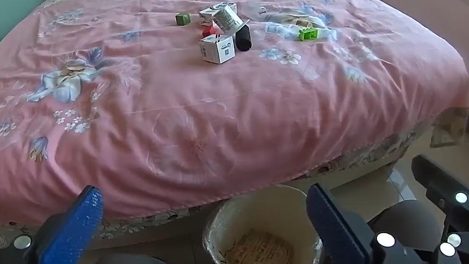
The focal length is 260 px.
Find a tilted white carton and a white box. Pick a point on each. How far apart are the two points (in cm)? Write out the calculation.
Tilted white carton: at (227, 18), depth ≈ 54.0 cm
White box: at (217, 49), depth ≈ 47.2 cm
Offset across the image ≈ 9.7 cm
Depth offset = 54.0 - 47.2 = 6.8 cm
Straight-line distance = sqrt(offset across the image^2 + depth offset^2) = sqrt(9.7^2 + 6.8^2) = 11.8 cm
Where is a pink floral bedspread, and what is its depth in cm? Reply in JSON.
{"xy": [161, 110], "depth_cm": 41.4}
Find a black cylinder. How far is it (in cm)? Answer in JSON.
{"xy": [243, 37], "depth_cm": 51.0}
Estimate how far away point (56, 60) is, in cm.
64.2
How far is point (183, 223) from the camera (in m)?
0.688
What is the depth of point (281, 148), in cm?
41.5
